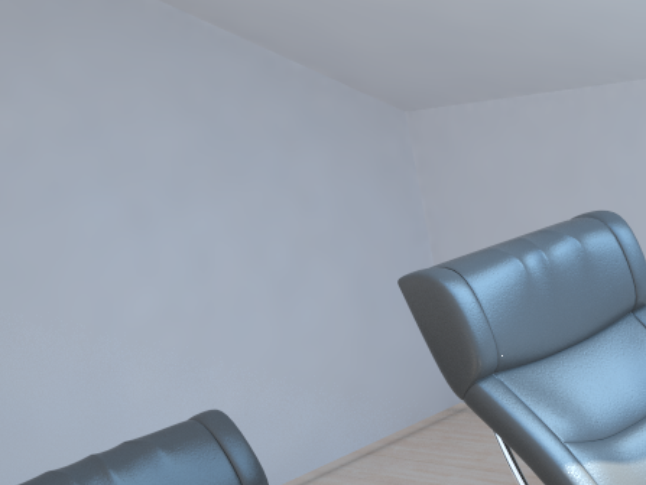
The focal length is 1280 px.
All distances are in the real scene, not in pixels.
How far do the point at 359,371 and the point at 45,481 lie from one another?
298 cm

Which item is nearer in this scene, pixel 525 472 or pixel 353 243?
pixel 525 472

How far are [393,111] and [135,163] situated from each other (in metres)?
1.41

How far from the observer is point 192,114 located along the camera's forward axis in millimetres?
5407

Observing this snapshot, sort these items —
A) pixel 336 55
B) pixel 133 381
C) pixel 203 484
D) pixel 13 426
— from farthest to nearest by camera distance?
pixel 336 55 > pixel 133 381 > pixel 13 426 > pixel 203 484

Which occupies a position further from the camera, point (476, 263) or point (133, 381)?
point (133, 381)

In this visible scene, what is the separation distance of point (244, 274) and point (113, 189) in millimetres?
700

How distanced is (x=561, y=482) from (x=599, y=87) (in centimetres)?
270

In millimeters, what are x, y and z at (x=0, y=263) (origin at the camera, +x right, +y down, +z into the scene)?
(-1164, 82, 4874)

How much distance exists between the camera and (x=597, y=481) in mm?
2911

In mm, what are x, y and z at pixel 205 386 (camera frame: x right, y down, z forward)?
(-481, 599, 5407)

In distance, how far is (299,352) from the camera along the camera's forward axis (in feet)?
18.8

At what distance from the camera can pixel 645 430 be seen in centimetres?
313

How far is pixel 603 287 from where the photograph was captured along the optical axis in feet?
10.9

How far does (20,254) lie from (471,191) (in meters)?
2.08

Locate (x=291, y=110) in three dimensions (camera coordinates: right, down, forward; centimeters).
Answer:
(-13, -58, 572)

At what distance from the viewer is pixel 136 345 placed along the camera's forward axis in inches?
205

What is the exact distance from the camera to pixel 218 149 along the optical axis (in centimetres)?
548

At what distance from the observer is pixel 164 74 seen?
533 cm

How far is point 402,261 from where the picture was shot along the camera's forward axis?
20.1 feet

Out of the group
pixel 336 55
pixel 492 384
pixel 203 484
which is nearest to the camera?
pixel 492 384

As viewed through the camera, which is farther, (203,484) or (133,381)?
(133,381)

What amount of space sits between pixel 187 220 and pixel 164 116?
1.40 ft
